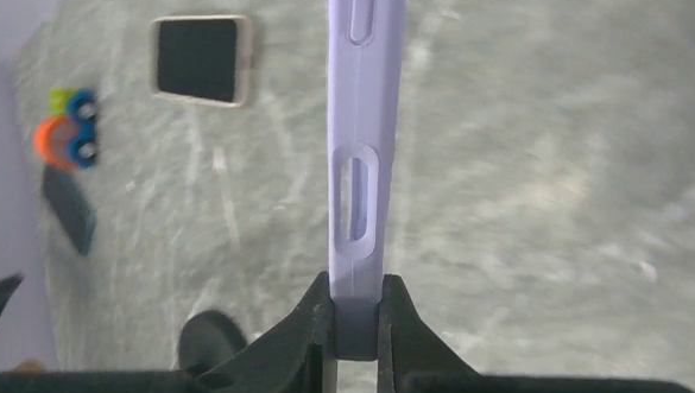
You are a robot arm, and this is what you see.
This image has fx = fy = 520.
deeper of the surface at (355, 312) and the surface at (313, 33) - the surface at (313, 33)
the surface at (182, 312) distance from lens - 55.1 cm
distance from camera to the surface at (365, 18) - 9.0 cm
distance the surface at (355, 312) to the surface at (305, 258) - 30.3 cm
the surface at (305, 258) z-depth - 41.8 cm
